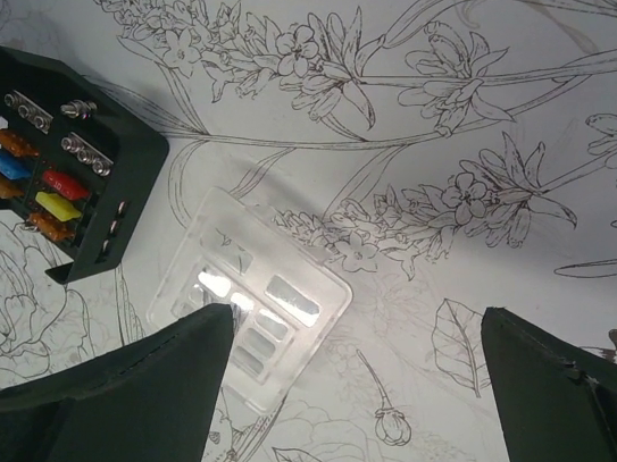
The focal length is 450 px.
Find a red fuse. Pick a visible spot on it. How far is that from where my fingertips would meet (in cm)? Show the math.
Where the fingertips would meet: pixel (346, 316), depth ~ 14.9 cm
Red fuse: pixel (63, 183), depth ~ 21.0 cm
Ahead = object depth - fingertip depth = 21.0 - 14.9 = 6.1 cm
Right of the fingertips ~ -13.7 cm
Down from the fingertips ~ -5.6 cm
Straight-line distance = sqrt(ahead**2 + right**2 + down**2) = sqrt(6.1**2 + (-13.7)**2 + (-5.6)**2) = 16.0 cm
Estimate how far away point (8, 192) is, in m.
0.223
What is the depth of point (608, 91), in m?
0.172
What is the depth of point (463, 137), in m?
0.190
